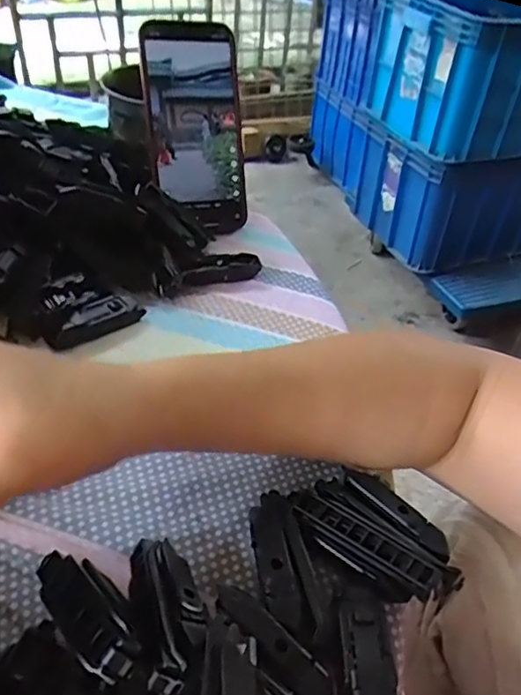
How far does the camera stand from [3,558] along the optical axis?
282mm

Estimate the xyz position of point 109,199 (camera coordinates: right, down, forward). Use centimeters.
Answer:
(-11.1, -10.9, 45.4)

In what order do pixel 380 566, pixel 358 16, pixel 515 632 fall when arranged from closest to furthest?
pixel 380 566, pixel 515 632, pixel 358 16

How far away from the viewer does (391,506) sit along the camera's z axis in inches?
11.53

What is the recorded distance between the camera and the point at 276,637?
0.796ft

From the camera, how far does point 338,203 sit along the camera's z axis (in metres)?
2.279

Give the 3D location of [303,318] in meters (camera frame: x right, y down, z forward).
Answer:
(0.031, -0.021, 0.437)

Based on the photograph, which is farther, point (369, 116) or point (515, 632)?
point (369, 116)

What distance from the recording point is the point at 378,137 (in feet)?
6.002

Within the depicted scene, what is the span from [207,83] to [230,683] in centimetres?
44.8

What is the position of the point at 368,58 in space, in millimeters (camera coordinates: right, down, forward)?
(395, -1056, 2245)

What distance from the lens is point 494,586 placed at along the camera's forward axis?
1.213 ft

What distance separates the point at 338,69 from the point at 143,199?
93.83 inches

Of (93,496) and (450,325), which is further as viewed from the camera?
(450,325)

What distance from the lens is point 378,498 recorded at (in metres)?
0.295

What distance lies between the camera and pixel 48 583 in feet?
0.831

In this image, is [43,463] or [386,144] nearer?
[43,463]

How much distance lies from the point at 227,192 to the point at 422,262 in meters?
1.321

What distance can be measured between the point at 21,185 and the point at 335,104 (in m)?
2.278

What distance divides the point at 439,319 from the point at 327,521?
1.692 m

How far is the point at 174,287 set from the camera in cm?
43.9

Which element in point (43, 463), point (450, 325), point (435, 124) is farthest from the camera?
point (450, 325)

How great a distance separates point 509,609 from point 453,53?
1.453 metres
